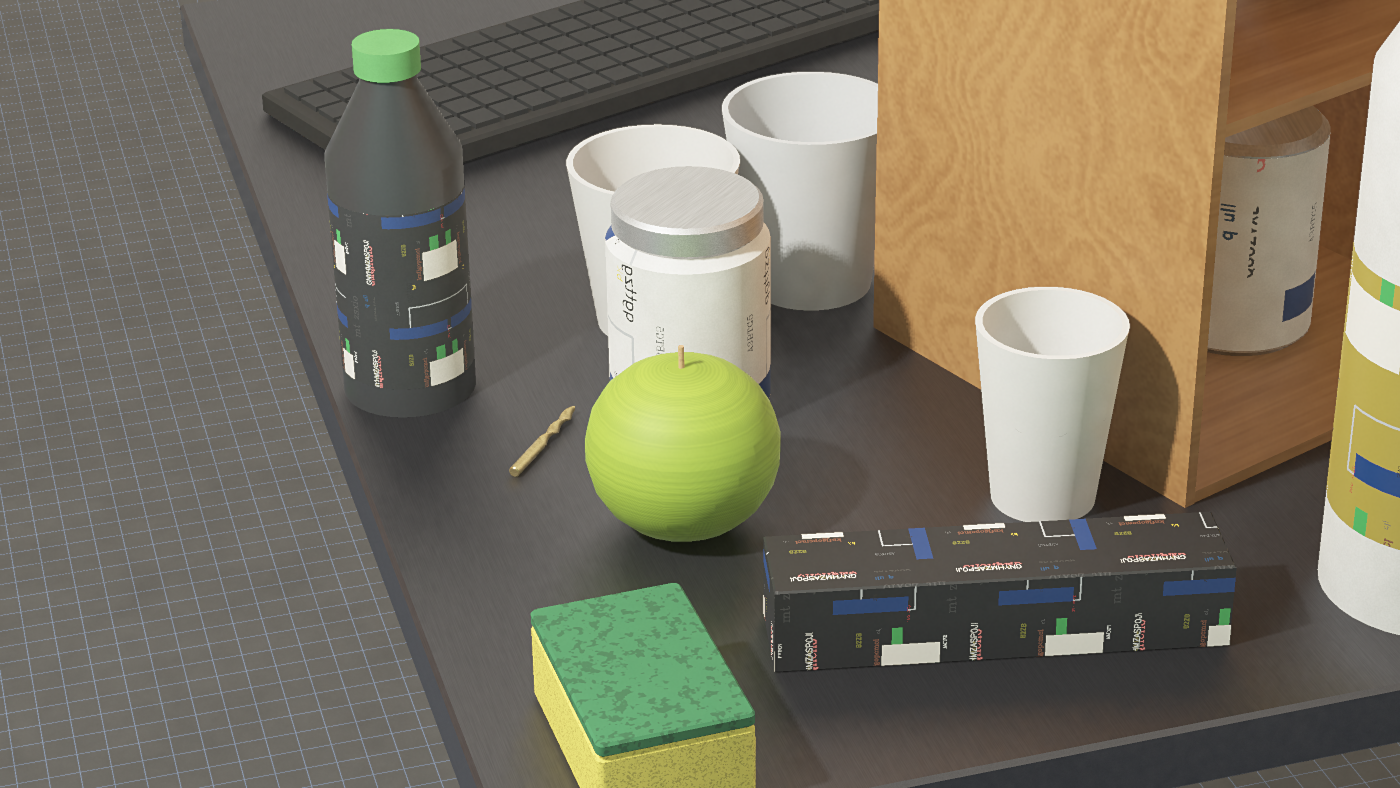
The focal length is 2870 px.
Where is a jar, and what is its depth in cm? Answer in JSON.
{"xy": [689, 269], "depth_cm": 126.9}
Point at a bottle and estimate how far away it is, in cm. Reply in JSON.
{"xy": [399, 238], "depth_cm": 129.2}
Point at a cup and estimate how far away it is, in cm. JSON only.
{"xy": [1048, 397], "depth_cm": 121.0}
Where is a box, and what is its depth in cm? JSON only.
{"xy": [996, 591], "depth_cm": 114.4}
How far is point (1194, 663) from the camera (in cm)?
115.7
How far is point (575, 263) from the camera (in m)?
1.473
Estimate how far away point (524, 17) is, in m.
1.726
